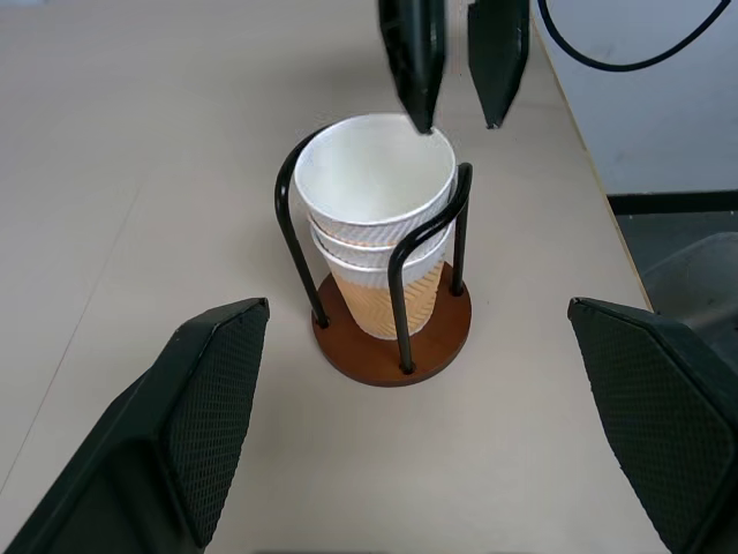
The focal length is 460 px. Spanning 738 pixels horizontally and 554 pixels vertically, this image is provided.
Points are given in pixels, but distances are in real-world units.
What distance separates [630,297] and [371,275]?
190 mm

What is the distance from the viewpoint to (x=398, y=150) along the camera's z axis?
0.749 feet

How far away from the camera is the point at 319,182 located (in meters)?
0.224

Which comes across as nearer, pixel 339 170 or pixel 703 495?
pixel 703 495

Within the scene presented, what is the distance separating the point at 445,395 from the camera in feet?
0.885

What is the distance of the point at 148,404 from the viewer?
62 millimetres

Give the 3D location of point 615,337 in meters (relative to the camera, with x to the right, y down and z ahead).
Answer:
(0.046, 0.011, 0.084)

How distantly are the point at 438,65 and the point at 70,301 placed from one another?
328 millimetres

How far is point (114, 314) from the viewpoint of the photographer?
0.328m

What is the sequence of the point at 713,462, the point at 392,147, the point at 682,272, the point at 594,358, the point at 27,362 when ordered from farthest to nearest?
the point at 682,272
the point at 27,362
the point at 392,147
the point at 594,358
the point at 713,462

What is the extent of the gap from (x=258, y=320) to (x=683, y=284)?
498 mm

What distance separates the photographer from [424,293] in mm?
249

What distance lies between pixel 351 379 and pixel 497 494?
0.104m

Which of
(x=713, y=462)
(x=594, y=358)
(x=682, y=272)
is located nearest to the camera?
(x=713, y=462)

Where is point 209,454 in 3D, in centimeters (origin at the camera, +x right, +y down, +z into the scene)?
(-2.5, 2.8, 7.1)

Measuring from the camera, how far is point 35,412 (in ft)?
0.954

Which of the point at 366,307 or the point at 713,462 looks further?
the point at 366,307

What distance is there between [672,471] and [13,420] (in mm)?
359

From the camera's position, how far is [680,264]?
0.463m

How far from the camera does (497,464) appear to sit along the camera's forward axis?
0.805 feet

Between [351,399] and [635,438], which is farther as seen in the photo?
[351,399]

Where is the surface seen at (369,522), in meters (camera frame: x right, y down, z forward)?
(0.000, 0.127, 0.234)
